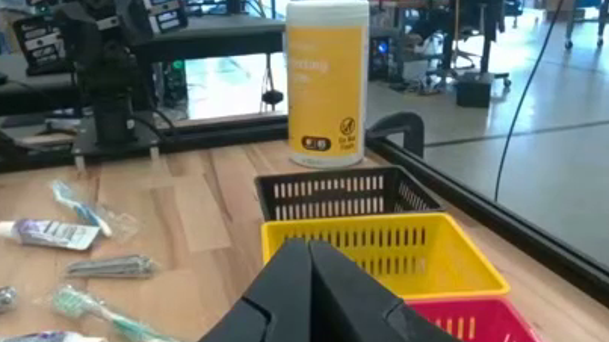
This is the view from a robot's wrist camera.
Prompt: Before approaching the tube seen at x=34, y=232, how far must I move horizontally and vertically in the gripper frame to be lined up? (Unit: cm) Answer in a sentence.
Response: In the gripper frame, pointing the fingers straight at the tube seen at x=34, y=232 calls for a shift of 24.4 centimetres left and 17.0 centimetres down.

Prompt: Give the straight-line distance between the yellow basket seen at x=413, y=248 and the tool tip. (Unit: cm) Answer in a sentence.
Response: Measured at the fingertips, my distance to the yellow basket seen at x=413, y=248 is 31.9 centimetres.

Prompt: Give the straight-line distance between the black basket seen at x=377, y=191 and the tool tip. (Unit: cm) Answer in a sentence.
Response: Measured at the fingertips, my distance to the black basket seen at x=377, y=191 is 42.3 centimetres.

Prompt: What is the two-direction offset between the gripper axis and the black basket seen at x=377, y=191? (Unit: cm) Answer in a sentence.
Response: Aligning the claw with the black basket seen at x=377, y=191 in the gripper frame takes 10.4 centimetres right and 14.4 centimetres down.

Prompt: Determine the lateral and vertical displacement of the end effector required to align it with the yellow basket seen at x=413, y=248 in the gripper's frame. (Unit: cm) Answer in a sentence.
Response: The in-plane displacement from the gripper axis to the yellow basket seen at x=413, y=248 amounts to 10.9 centimetres right and 14.5 centimetres down.

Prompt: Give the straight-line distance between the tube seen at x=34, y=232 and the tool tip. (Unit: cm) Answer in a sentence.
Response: Measured at the fingertips, my distance to the tube seen at x=34, y=232 is 45.0 centimetres.

